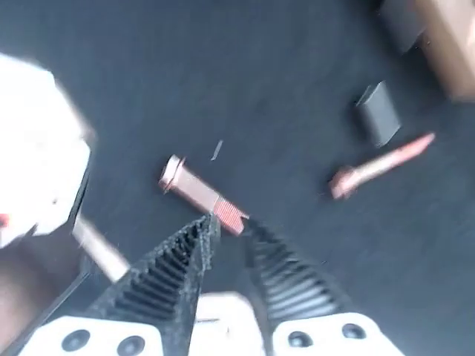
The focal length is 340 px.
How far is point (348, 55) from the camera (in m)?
0.247
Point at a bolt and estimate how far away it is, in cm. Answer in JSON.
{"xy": [200, 194], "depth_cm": 26.6}
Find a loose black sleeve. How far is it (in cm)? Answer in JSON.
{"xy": [377, 111], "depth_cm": 24.9}
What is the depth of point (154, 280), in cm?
9.4
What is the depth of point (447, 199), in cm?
26.2
